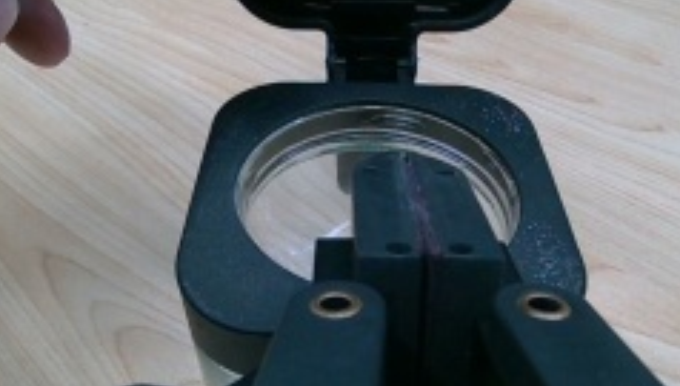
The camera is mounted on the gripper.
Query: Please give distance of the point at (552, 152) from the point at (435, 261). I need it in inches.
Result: Roughly 8.1 inches
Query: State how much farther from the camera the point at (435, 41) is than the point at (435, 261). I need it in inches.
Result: Roughly 10.1 inches
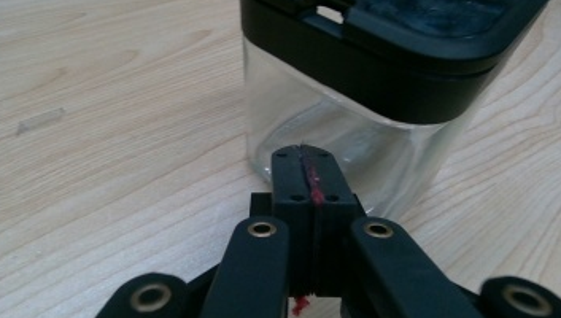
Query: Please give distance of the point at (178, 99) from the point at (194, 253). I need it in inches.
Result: Roughly 3.5 inches
